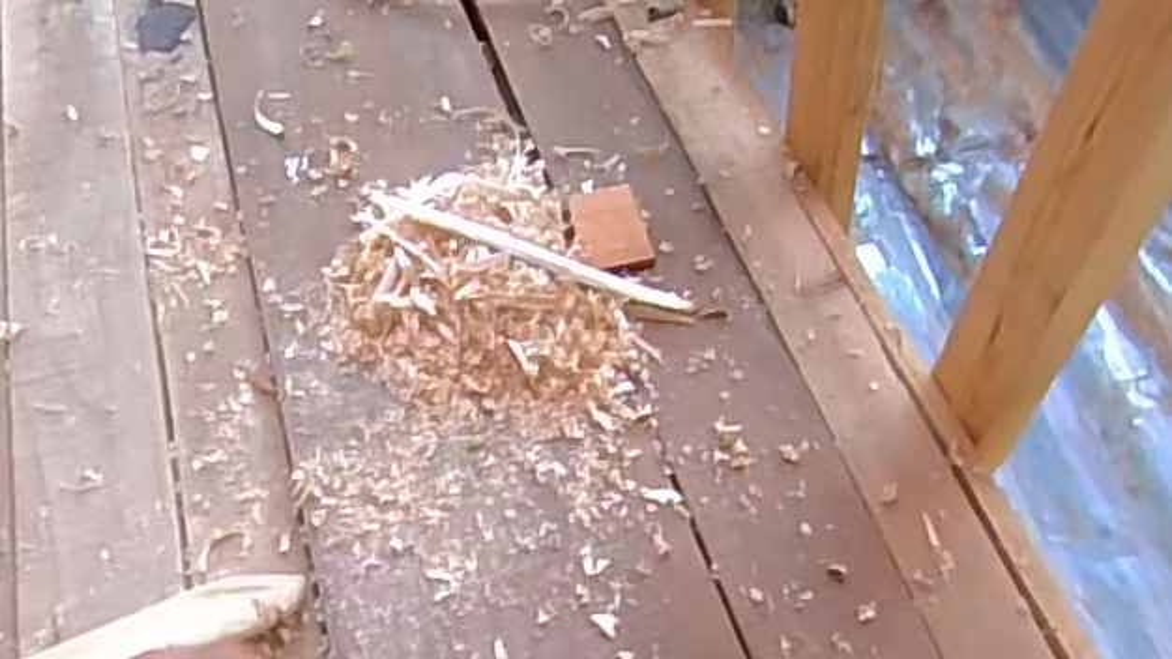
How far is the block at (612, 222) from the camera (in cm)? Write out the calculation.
Edge pixels: (603, 187), (619, 269)
True size ≈ 5.3 cm
Size in the image = √((619 − 603)² + (269 − 187)²) = 84 px
Focal length ≈ 1080 px
Distance = focal length × true size / size in the image = 1080 × 5.3 / 84 = 68.1 cm
